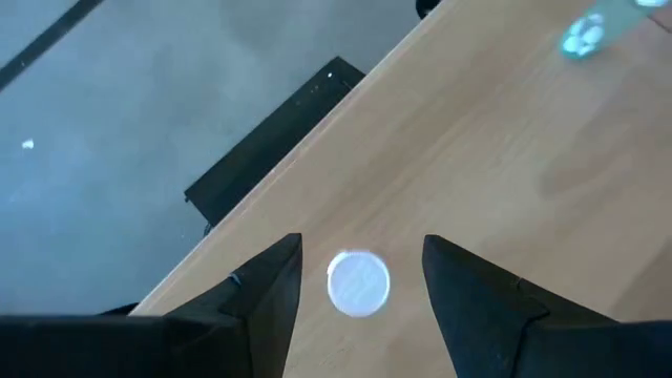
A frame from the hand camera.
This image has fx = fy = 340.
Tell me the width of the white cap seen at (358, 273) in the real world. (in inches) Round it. 1 inch.
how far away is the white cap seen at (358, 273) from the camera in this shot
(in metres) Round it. 0.14 metres.
